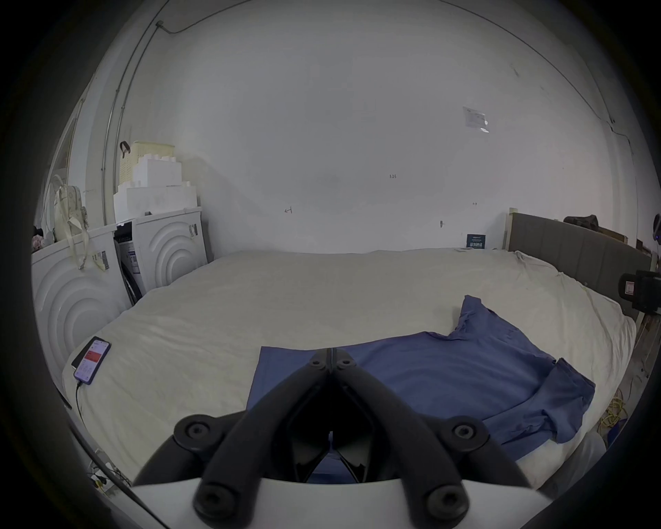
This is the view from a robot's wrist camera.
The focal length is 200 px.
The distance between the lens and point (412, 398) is 24.5 centimeters.
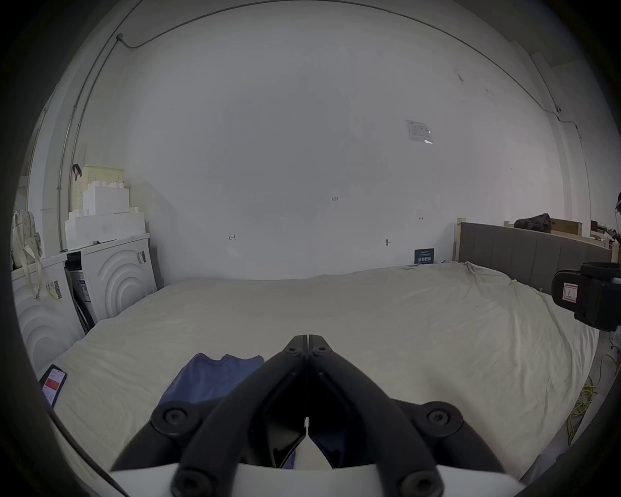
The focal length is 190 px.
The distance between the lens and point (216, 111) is 97.6 centimeters.
